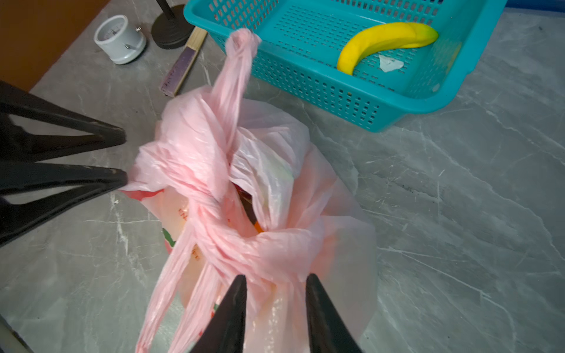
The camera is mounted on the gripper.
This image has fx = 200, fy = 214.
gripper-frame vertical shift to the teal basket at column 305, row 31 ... up 14 centimeters
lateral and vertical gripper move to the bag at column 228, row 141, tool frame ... left 3 centimeters, up 4 centimeters
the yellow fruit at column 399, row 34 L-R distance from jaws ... right 19 centimeters
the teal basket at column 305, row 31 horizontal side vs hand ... right
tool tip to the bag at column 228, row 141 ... 8 centimeters
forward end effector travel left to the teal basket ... 38 centimeters
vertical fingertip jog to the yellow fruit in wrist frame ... up 12 centimeters
